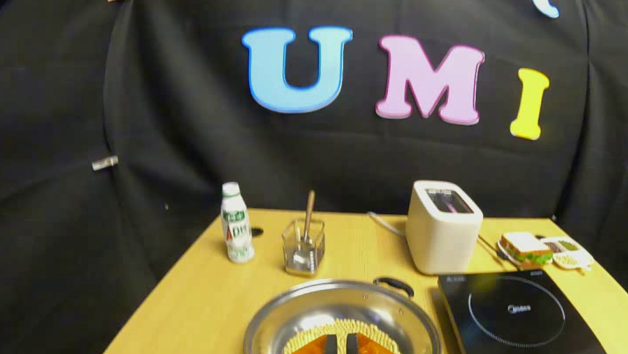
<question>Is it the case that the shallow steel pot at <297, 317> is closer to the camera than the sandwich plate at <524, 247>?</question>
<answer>yes</answer>
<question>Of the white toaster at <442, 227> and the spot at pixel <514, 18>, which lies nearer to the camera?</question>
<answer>the white toaster at <442, 227></answer>
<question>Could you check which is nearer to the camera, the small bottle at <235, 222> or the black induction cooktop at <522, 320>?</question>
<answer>the black induction cooktop</answer>
